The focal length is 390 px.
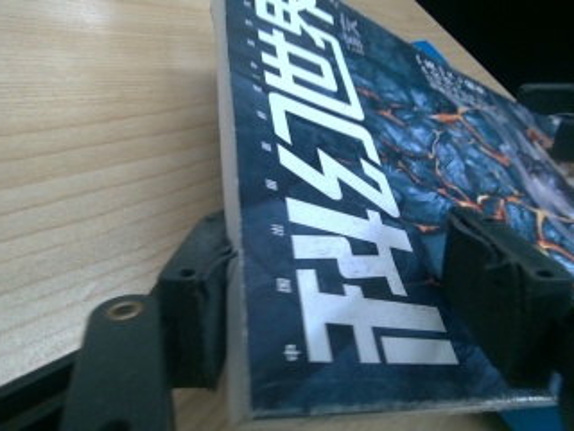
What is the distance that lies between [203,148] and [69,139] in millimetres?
51

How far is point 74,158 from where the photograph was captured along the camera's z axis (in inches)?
5.46

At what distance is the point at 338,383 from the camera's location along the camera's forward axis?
0.215ft

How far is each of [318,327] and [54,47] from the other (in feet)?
0.544

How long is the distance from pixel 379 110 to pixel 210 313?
11.5 cm

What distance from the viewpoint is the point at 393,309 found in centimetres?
8.1

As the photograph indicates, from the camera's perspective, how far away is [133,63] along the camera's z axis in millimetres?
181

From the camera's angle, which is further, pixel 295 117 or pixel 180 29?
pixel 180 29

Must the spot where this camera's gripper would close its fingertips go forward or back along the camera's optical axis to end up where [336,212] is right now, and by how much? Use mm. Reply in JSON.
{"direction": "back", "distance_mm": 21}

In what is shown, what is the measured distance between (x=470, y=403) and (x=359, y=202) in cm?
5.0

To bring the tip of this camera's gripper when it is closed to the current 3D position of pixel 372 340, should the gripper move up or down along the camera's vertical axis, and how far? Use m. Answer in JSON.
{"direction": "down", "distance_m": 0.018}

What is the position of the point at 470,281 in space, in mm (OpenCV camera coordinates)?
(40, 14, 82)

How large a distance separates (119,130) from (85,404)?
0.128 m

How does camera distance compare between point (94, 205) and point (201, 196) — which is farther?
point (201, 196)

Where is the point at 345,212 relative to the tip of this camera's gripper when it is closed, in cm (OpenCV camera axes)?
(-0.1, -0.7, -2.0)

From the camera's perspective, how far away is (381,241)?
0.092 metres

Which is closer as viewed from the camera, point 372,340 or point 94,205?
point 372,340

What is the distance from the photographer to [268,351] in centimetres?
6.4

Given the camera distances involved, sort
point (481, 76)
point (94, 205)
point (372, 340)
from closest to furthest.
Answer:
1. point (372, 340)
2. point (94, 205)
3. point (481, 76)

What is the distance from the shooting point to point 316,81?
13.4cm

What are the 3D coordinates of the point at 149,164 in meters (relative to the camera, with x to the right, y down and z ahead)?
(-0.053, -0.020, 0.152)

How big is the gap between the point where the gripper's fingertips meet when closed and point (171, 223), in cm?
6.4

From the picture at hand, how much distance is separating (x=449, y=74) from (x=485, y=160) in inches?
2.85

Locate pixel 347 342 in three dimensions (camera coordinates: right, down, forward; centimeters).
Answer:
(1.1, 2.3, 7.1)

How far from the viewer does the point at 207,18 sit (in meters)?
0.236

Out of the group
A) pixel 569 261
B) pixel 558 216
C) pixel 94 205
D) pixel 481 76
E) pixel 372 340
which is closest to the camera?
pixel 372 340

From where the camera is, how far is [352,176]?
10.2 centimetres
